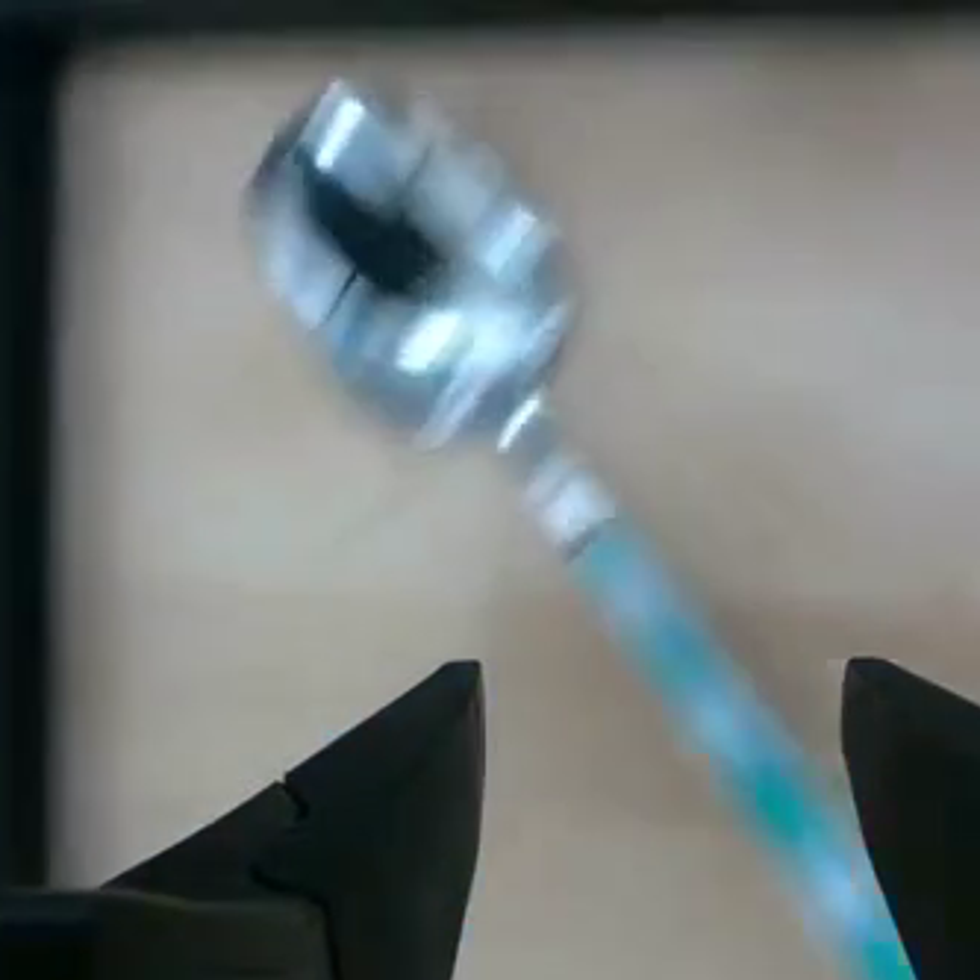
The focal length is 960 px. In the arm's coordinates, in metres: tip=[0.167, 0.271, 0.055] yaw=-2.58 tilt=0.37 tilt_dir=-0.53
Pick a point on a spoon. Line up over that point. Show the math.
Spoon: at (407, 245)
Spot straight below the gripper: (698, 639)
Gap right in the image ≈ -0.047 m
Gap up in the image ≈ 0.068 m
Image right, in the arm's axes = (cos(yaw), sin(yaw)) = (cos(-2.58), sin(-2.58)) = (-0.846, -0.533)
Image up, in the arm's axes = (-sin(yaw), cos(yaw)) = (0.533, -0.846)
Move = gap right × image right + gap up × image up = -0.047 × (-0.846, -0.533) + 0.068 × (0.533, -0.846) = (0.076, -0.032) m
Goal = tip + move = (0.167, 0.271) + (0.076, -0.032) = (0.243, 0.239) m
Distance to move = √(0.076² + (-0.032)²) = 0.082 m
Lined up already (within 0.02 m)? 0.082 ≥ 0.02, so no
